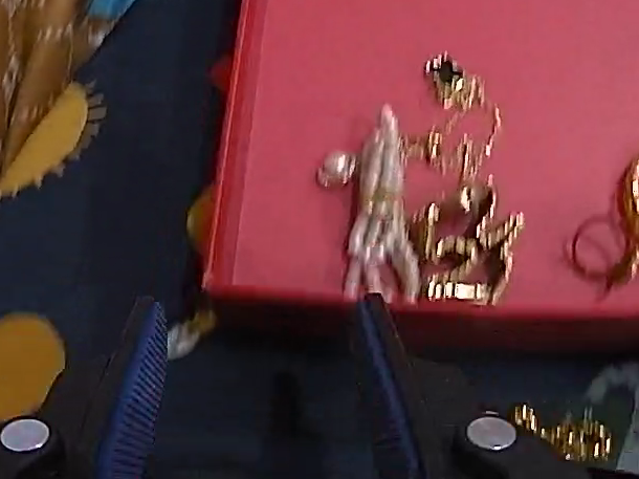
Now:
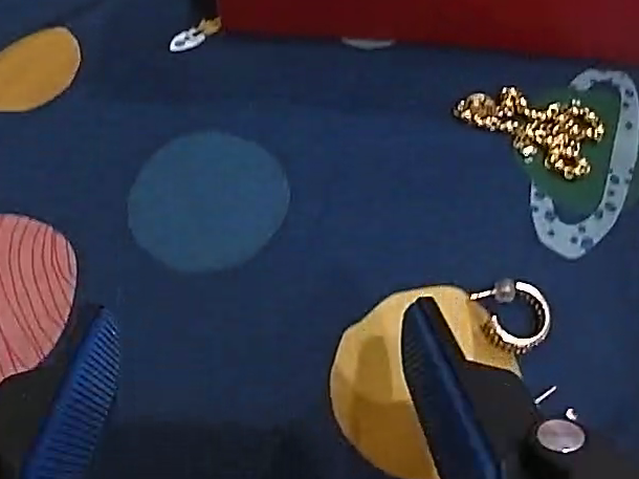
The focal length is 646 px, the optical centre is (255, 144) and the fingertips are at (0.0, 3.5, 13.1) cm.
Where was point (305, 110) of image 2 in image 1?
[303, 443]
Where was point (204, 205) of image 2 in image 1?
out of view
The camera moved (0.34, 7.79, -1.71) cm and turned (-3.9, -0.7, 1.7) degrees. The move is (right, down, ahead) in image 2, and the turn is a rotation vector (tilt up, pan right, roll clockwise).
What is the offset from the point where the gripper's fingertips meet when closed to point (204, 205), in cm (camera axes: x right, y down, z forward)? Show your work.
Match in image 1: out of view, so can't triangulate
Depth by eye ≈ 16.2 cm
Right of the camera = (x - centre x) * depth / focal length = (204 - 255) * 16.2 / 646 = -1.3 cm
Down from the camera = (y - centre y) * depth / focal length = (205 - 144) * 16.2 / 646 = 1.5 cm
Offset = (right, down, depth) - fingertips = (-1.3, 1.5, 16.2) - (0.0, 3.5, 13.1) = (-1.3, -2.0, 3.1) cm
If I closed now, would that point be between the fingertips? no
